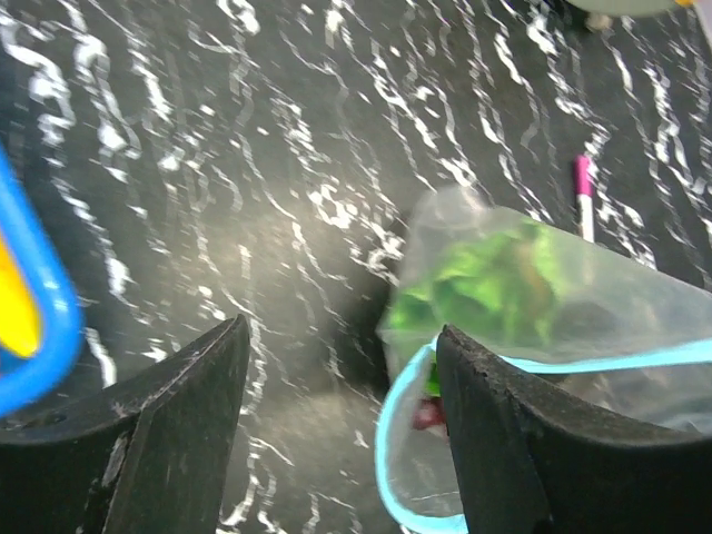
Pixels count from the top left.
1. Which is at less depth: the spot at (421, 27) or the spot at (175, 156)?
the spot at (175, 156)
2. Compare the depth of the spot at (294, 264) and the spot at (646, 125). Which is farther?
the spot at (646, 125)
3. Determine whether the spot at (42, 274) is positioned farther from the camera than the spot at (454, 27).
no
4. Under 300 mm from the camera, the pink pen at (582, 195)?
no
5. At what distance from the camera does the spot at (604, 62) appear?
about 539 mm
6. Could you work out the distance between the pink pen at (582, 195) and the spot at (604, 62)?
about 161 mm
